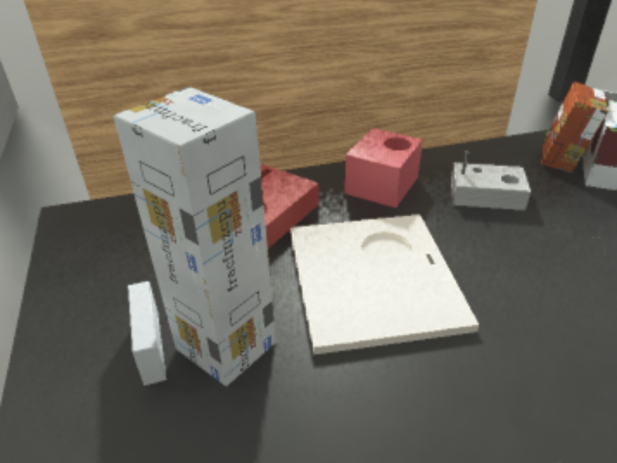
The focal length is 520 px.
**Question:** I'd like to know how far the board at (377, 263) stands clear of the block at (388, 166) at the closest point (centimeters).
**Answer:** 2.7 centimetres

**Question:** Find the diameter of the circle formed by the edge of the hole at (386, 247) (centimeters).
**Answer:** 4.7 centimetres

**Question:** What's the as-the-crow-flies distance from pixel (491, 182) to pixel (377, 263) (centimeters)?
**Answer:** 17.1 centimetres

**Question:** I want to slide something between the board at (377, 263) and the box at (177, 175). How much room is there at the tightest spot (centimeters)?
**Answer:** 2.7 centimetres

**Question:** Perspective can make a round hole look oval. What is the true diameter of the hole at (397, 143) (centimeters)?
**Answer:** 3.0 centimetres

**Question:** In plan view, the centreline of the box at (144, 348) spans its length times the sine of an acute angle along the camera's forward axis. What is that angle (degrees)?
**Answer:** 73 degrees

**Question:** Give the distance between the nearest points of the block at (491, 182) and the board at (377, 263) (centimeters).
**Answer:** 5.0 centimetres

